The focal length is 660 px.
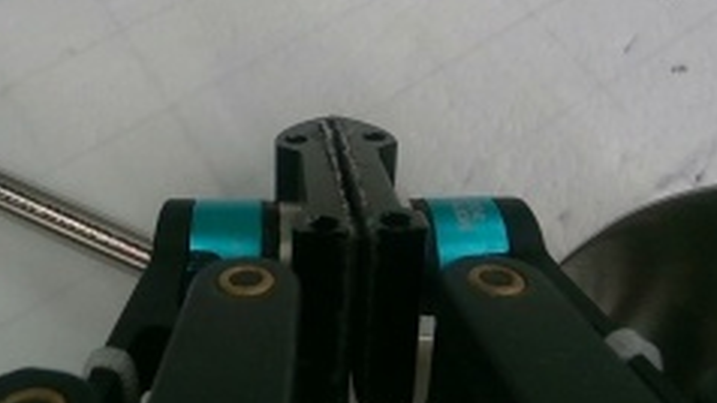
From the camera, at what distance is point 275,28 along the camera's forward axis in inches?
4.88

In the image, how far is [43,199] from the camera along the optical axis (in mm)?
102

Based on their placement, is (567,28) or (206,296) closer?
(206,296)

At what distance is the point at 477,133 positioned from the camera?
12.3 centimetres

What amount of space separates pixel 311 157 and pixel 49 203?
4.6cm

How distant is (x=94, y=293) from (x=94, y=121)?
0.031m

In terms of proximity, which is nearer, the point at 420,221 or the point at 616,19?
the point at 420,221

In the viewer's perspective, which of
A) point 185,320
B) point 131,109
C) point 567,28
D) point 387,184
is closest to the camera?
point 185,320

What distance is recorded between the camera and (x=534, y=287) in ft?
0.235

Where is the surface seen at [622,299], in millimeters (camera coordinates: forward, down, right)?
(94, 13, 34)

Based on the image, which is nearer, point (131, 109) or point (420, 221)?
point (420, 221)

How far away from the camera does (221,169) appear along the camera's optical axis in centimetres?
11.2

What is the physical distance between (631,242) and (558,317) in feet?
0.113

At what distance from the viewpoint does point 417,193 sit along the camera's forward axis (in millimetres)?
117

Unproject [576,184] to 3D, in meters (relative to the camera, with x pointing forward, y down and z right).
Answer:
(0.122, -0.003, 0.038)

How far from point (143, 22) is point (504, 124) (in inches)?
2.78

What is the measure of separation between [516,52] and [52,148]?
0.088m

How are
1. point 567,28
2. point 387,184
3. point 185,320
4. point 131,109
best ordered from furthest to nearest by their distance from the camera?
1. point 567,28
2. point 131,109
3. point 387,184
4. point 185,320

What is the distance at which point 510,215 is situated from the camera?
82mm

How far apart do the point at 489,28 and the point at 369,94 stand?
0.095 ft

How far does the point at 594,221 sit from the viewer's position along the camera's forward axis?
120 millimetres

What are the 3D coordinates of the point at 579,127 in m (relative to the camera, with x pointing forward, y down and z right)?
(0.126, -0.014, 0.040)

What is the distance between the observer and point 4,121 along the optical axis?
10.8cm
